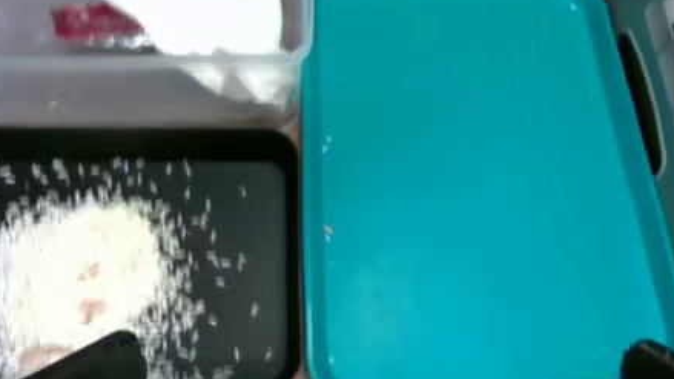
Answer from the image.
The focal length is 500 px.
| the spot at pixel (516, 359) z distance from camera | 36.8cm |
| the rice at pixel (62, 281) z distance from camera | 36.6cm |
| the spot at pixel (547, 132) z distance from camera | 43.7cm |
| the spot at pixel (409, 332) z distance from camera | 37.1cm |
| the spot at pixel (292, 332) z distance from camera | 36.1cm |
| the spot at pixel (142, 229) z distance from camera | 38.4cm |
